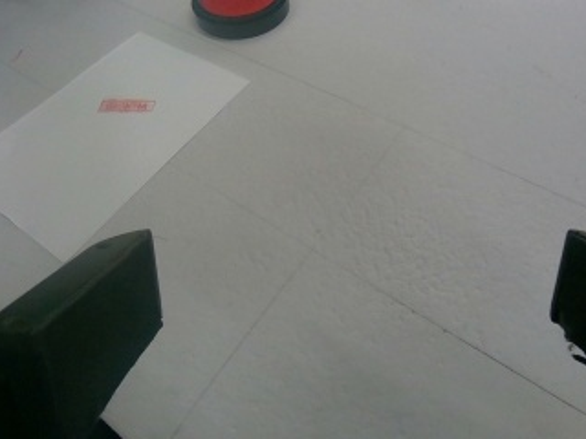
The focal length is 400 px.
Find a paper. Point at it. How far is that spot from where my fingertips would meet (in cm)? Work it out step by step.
Where the fingertips would meet: pixel (349, 242), depth ≈ 11.2 cm
Paper: pixel (57, 171), depth ≈ 22.4 cm
Forward = object depth − fingertip depth = 22.4 − 11.2 = 11.2 cm
Right of the fingertips ≈ -15.6 cm
Down from the fingertips ≈ -3.4 cm
Distance = √(forward² + right² + down²) = √(11.2² + (-15.6)² + (-3.4)²) = 19.5 cm
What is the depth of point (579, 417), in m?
0.15
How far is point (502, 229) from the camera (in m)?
0.19
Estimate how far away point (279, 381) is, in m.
0.16
